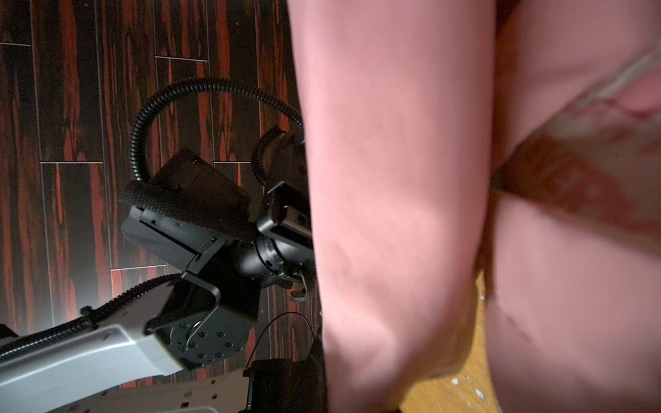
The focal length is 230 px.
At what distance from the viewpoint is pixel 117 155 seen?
0.523 meters

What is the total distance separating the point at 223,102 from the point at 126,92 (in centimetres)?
20.2

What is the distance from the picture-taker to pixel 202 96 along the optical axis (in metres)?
0.559

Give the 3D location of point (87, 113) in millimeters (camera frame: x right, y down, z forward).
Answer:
(-548, -188, 508)

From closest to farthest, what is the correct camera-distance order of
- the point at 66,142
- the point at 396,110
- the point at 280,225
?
the point at 396,110 < the point at 280,225 < the point at 66,142

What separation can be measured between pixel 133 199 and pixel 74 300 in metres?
0.647

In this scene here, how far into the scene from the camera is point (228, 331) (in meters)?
0.186

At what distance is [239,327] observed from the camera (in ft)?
0.611

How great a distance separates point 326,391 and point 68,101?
2.518 feet

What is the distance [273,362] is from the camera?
0.318 meters

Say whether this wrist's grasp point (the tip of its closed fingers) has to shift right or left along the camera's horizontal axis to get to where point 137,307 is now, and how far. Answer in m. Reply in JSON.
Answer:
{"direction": "left", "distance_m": 0.167}

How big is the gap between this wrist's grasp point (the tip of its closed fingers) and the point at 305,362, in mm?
23

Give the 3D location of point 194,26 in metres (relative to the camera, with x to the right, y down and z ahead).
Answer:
(-0.341, -0.399, 0.553)

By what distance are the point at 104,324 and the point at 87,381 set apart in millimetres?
41

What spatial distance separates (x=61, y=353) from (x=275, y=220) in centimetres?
21.5

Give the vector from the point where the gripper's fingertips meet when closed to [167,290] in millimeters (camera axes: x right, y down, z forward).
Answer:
(-148, 20, 108)

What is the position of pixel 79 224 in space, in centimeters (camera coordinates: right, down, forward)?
(-56.9, 4.1, 51.0)

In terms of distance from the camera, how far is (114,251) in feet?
1.727

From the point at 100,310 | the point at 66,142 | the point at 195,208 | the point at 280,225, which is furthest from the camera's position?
the point at 66,142

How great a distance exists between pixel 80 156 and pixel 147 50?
266mm

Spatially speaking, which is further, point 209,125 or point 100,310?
point 209,125

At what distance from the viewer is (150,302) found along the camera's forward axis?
7.72 inches

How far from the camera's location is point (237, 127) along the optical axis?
57.9cm

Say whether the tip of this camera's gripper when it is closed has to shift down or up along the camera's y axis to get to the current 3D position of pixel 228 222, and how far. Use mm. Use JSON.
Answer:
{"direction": "up", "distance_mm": 39}

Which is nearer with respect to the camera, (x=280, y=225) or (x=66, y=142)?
(x=280, y=225)

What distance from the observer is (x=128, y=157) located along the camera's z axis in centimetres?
52.8

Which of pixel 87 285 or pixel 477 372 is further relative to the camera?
pixel 87 285
